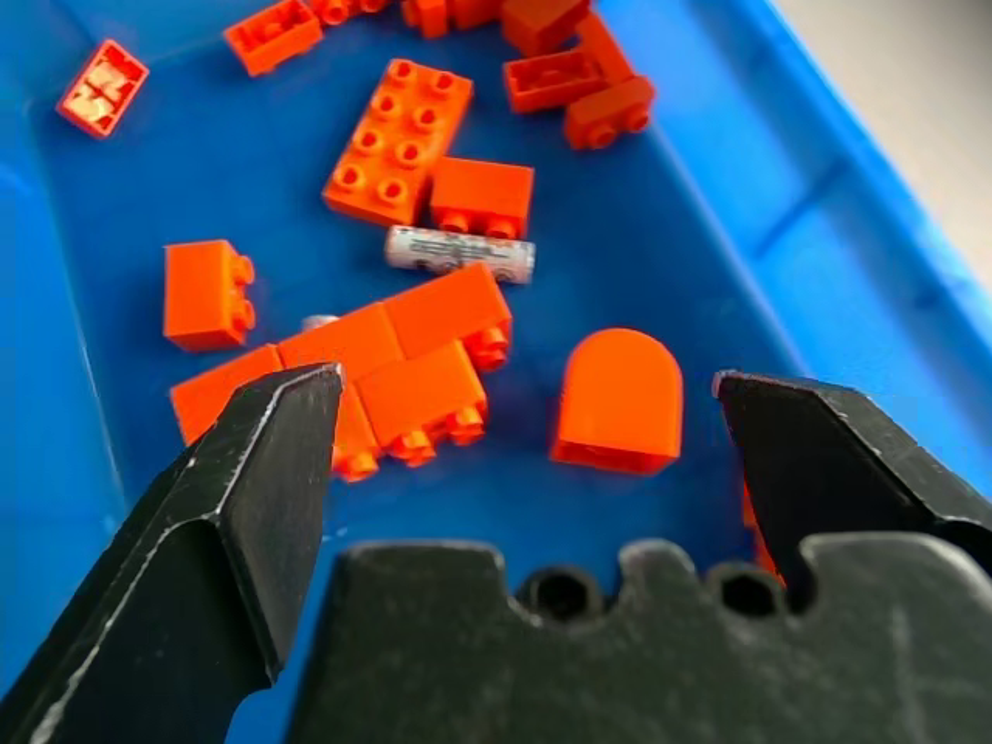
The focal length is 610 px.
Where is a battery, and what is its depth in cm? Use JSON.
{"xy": [436, 251], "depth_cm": 18.2}
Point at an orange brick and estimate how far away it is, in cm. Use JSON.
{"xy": [208, 310], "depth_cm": 17.2}
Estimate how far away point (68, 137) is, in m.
0.211
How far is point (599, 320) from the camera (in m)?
0.186
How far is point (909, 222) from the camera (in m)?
0.138
